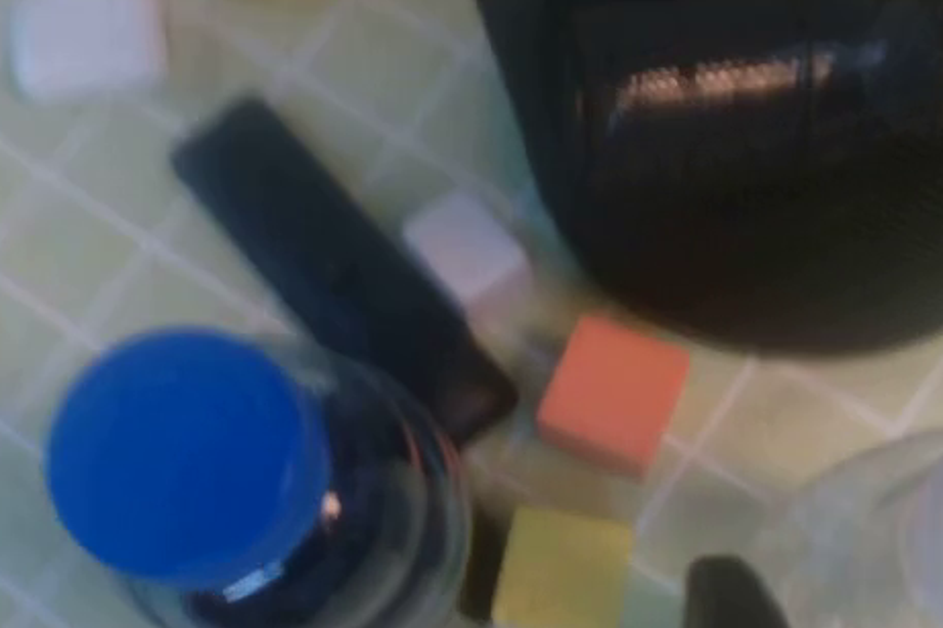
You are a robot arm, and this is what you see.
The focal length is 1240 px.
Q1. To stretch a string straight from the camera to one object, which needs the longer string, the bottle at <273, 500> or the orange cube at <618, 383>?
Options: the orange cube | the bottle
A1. the orange cube

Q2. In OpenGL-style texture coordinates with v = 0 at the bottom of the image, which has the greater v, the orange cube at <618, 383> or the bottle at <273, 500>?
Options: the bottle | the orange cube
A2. the orange cube

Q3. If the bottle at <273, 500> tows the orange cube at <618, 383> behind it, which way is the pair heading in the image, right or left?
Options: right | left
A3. left

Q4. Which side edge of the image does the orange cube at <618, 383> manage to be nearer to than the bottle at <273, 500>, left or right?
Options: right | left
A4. right

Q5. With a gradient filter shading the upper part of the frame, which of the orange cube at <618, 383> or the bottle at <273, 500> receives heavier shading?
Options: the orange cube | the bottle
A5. the orange cube

